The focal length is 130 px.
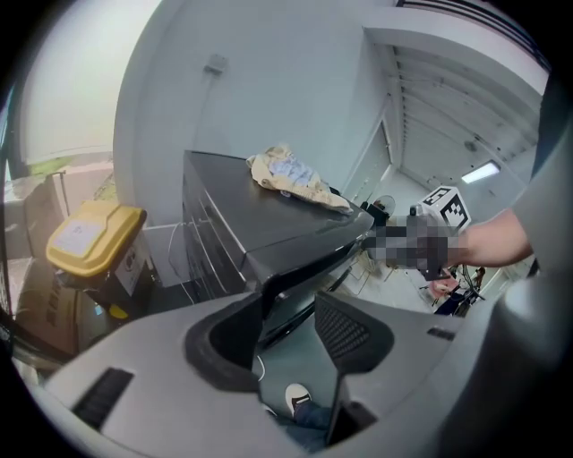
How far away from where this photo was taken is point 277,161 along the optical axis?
35.3 centimetres

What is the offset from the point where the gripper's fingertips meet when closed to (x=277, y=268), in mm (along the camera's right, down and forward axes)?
(-17, -17, 9)

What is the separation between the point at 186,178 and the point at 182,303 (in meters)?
0.79

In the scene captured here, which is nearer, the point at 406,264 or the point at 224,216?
the point at 224,216

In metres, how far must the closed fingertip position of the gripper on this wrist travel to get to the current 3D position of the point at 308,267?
0.04

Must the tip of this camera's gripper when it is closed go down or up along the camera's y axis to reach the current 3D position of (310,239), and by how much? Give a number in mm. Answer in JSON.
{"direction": "up", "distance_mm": 38}

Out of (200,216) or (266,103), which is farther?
(266,103)

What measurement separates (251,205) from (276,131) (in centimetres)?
80.7

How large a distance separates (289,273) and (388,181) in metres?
6.00

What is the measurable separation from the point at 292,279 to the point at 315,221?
138 millimetres

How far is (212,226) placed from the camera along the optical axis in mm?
168

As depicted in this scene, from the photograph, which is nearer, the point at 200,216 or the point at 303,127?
the point at 200,216

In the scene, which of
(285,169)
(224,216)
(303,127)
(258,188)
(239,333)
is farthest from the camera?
(303,127)

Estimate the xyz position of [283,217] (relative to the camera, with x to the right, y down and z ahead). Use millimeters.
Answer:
(-6, -16, 205)

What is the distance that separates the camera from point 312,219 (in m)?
0.24

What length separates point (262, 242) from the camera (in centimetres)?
14.0

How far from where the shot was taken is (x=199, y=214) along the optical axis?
22.0 cm

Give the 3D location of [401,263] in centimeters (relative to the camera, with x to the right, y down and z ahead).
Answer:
(21.1, 6.5, 20.2)

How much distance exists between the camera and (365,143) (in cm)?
161.0

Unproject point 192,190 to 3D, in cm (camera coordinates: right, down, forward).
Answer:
(-21.6, -8.5, 26.3)

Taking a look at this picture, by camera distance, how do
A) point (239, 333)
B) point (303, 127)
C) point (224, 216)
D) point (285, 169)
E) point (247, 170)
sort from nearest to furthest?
point (239, 333)
point (224, 216)
point (285, 169)
point (247, 170)
point (303, 127)

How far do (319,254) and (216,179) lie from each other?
22.6cm

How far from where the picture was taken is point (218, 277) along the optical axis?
0.16 meters

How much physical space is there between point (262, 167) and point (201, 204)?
184 mm

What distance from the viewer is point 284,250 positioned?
0.14 metres

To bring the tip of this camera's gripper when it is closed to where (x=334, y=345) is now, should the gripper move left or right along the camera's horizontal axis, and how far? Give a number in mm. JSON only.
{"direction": "right", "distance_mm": 20}

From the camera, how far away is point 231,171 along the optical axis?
304 mm
